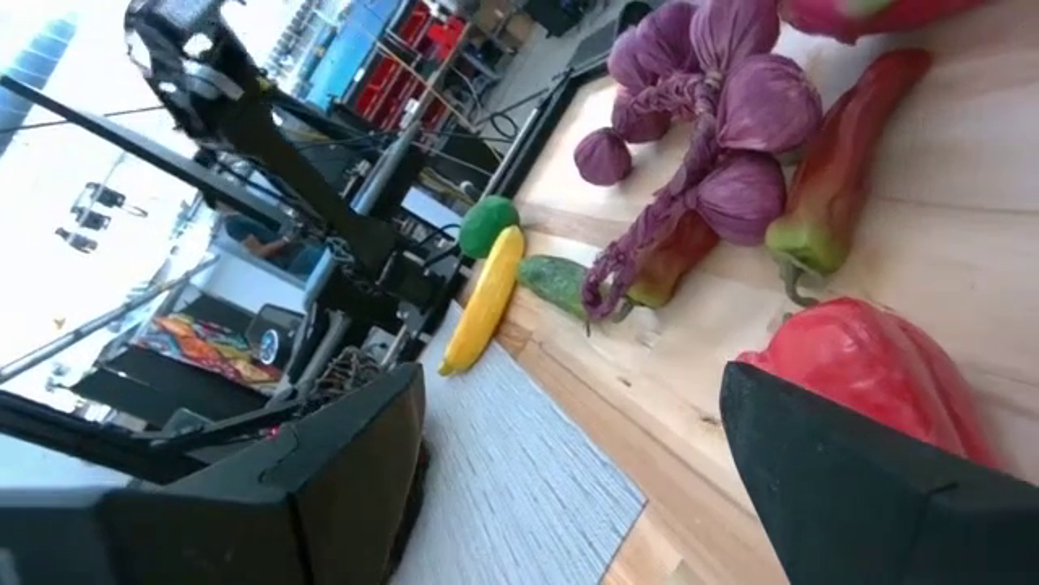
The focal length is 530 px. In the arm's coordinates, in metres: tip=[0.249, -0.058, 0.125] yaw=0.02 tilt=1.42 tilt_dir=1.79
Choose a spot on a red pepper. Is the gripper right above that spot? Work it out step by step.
Red pepper: pixel (859, 366)
Going straight down, the gripper lands at: (914, 581)
Offset right in the image ~ 0.034 m, after correcting for the viewing angle (in raw pixels, the point is left of the landing spot)
Offset up in the image ~ 0.022 m
Image right, in the arm's axes = (cos(yaw), sin(yaw)) = (cos(0.02), sin(0.02)) = (1.000, 0.020)
Image up, in the arm's axes = (-sin(yaw), cos(yaw)) = (-0.020, 1.000)
Move = offset right * image right + offset up * image up = 0.034 * (1.000, 0.020) + 0.022 * (-0.020, 1.000) = (0.034, 0.023) m
Goal = tip + move = (0.249, -0.058) + (0.034, 0.023) = (0.283, -0.035) m
Distance to move = sqrt(0.034**2 + 0.023**2) = 0.041 m
Lined up (within 0.02 m)? 0.041 >= 0.02, so no
